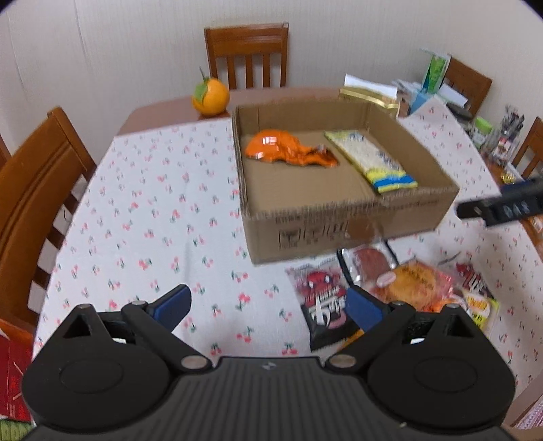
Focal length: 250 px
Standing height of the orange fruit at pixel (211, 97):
2.9 in.
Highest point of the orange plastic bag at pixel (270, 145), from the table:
1.5 in.
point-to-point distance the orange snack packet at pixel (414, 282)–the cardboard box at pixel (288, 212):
5.7 in.
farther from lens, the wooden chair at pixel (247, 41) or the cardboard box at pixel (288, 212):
The wooden chair.
